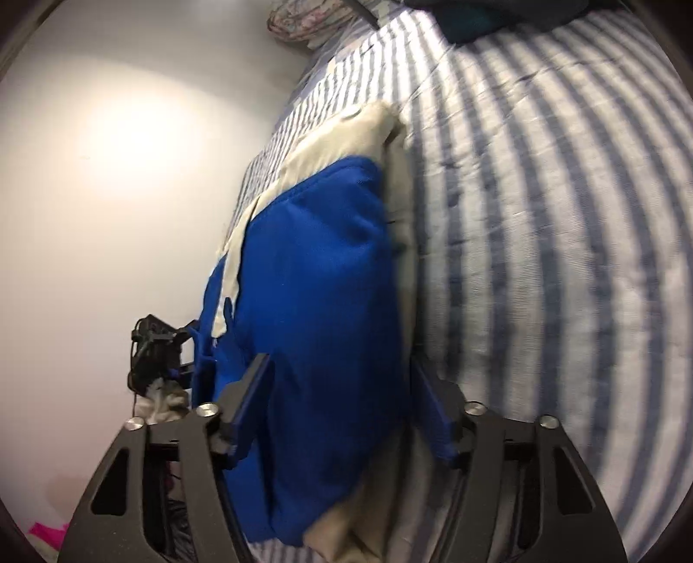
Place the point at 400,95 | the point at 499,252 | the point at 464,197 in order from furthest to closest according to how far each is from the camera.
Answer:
the point at 400,95 → the point at 464,197 → the point at 499,252

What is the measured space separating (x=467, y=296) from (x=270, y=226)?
12.3cm

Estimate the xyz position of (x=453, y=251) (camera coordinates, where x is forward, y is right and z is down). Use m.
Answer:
(0.121, 0.054, -0.018)

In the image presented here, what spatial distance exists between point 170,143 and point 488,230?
70.3 centimetres

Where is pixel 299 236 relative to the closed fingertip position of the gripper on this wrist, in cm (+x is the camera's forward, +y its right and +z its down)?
(0.3, -2.2, -6.3)

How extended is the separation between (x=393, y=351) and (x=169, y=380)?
372mm

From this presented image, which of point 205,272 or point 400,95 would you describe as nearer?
point 400,95

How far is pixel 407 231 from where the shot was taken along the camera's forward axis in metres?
0.129

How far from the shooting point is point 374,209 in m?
0.111

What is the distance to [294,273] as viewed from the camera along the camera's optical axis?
0.415ft

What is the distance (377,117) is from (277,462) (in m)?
0.192

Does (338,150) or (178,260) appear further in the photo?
(178,260)

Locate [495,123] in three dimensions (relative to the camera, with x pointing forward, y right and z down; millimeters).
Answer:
(110, 87, -92)

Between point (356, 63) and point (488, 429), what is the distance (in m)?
0.464

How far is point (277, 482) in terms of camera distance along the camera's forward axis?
0.370 feet

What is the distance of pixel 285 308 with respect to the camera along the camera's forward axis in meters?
0.126

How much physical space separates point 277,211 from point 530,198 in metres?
0.141

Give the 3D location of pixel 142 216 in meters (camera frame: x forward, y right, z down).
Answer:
(0.454, -0.434, -0.157)

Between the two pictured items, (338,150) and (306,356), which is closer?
(306,356)

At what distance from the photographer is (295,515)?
0.326ft

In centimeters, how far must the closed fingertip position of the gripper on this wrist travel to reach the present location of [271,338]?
3.7

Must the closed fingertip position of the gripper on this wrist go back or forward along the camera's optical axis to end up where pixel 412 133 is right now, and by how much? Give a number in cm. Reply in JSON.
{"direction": "forward", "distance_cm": 3.6}

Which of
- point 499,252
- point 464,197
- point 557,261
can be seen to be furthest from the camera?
point 464,197

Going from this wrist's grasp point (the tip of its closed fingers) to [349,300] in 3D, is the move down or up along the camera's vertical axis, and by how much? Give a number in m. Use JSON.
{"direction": "up", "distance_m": 0.032}

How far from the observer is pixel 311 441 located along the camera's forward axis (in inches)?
3.97

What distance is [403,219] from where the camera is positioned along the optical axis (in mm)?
130

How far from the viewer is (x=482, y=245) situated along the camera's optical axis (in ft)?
0.355
